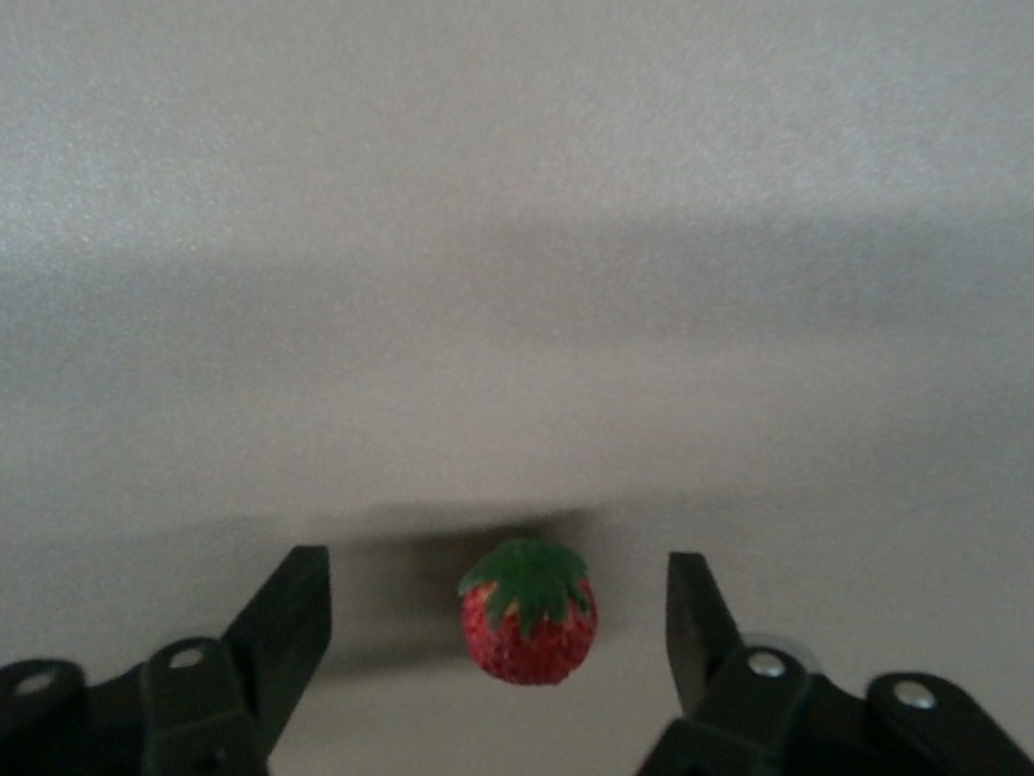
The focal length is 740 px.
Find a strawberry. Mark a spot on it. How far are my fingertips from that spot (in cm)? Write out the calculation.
Where the fingertips would meet: at (497, 606), depth ≈ 16.4 cm
Strawberry: at (527, 596), depth ≈ 15.9 cm
Ahead = object depth - fingertip depth = 15.9 - 16.4 = -0.5 cm
Right of the fingertips ≈ 0.7 cm
Down from the fingertips ≈ -0.4 cm
Total distance = √(ahead² + right² + down²) = √((-0.5)² + 0.7² + (-0.4)²) = 0.9 cm
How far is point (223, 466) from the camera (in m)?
0.169
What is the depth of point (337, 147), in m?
0.163
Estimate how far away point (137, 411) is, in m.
0.165
